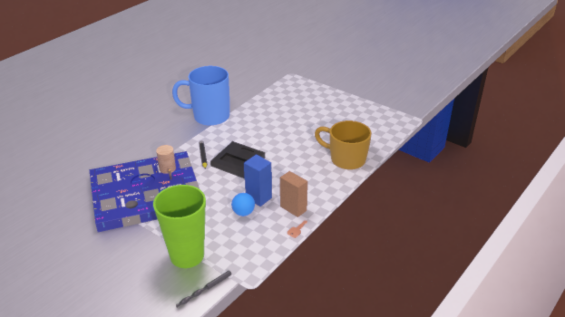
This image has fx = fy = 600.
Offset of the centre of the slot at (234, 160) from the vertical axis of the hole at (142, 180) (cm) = 17.3 centimeters
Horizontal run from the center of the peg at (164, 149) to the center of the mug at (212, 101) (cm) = 21.7 centimeters
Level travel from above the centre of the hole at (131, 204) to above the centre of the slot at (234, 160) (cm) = 21.3 centimeters
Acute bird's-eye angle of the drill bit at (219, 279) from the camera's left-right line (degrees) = 41°
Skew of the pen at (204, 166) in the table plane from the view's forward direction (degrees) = 11°
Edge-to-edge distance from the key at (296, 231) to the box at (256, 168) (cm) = 7.6 centimeters
